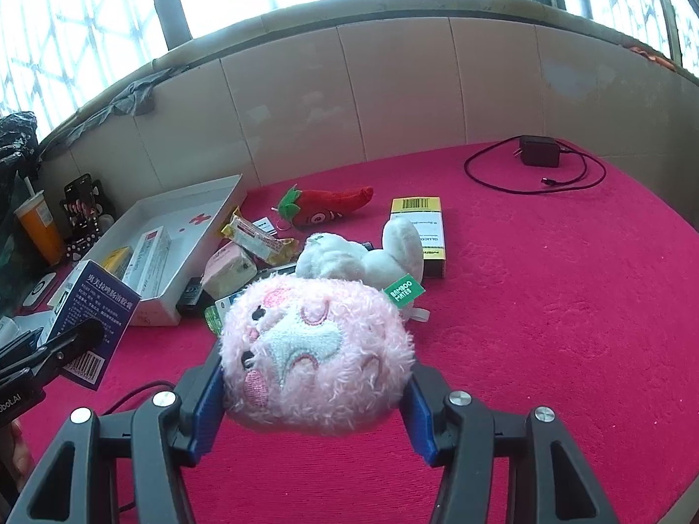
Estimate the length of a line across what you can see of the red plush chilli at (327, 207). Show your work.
Physical size ≈ 10.0 cm
Opposite edges: (278, 206), (361, 208)
Size in pixels = √((361 − 278)² + (208 − 206)²) = 83 px
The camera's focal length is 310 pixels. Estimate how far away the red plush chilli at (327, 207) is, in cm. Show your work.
Depth = focal length × physical size / size in pixels = 310 × 10.0 / 83 = 37.3 cm
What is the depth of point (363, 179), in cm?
46.6
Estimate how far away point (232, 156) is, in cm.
51.6
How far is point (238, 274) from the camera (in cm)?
28.0
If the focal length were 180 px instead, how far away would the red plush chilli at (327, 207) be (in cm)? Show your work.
Depth = focal length × physical size / size in pixels = 180 × 10.0 / 83 = 21.7 cm
